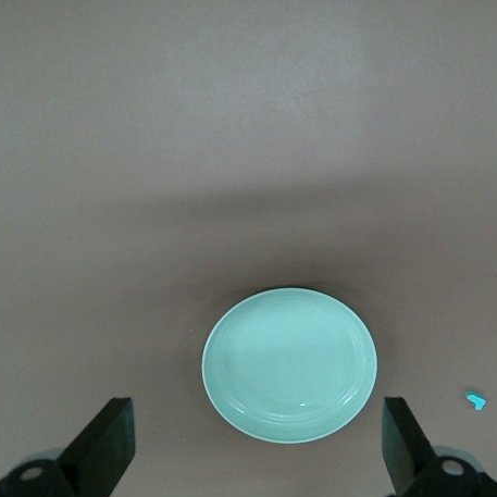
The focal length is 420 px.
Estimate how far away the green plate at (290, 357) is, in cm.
47.3
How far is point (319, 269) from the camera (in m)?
0.471
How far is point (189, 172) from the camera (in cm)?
44.0
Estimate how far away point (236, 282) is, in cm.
47.3
